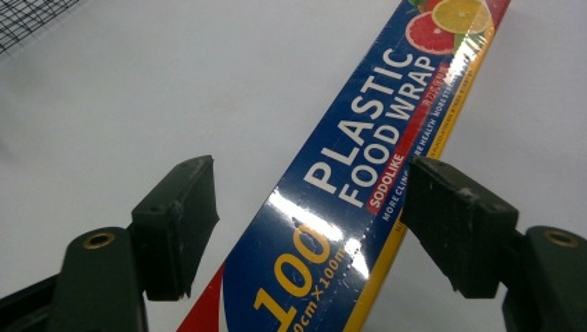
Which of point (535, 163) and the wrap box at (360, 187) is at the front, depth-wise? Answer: wrap box at (360, 187)
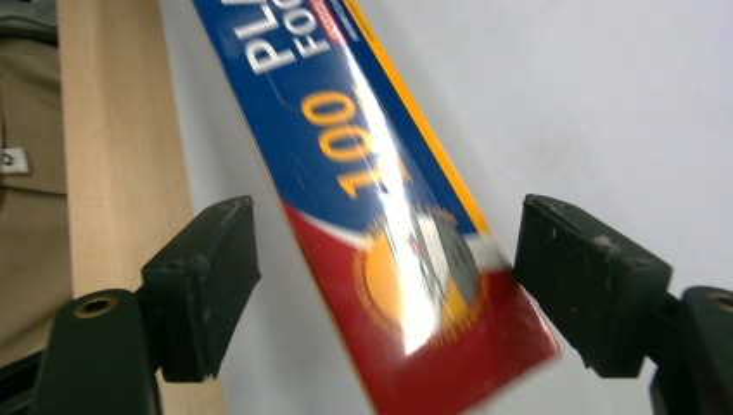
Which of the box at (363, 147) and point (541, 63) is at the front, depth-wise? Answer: box at (363, 147)
